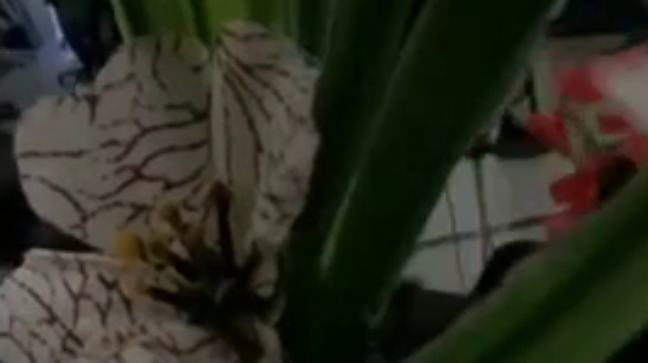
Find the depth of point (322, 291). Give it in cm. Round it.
About 9 cm.
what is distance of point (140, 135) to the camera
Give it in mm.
About 97 mm.
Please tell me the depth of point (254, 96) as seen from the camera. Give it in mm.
About 91 mm.
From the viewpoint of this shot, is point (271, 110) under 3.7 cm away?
No.
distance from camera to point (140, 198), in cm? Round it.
About 10 cm.
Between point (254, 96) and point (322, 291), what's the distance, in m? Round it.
About 0.02 m.
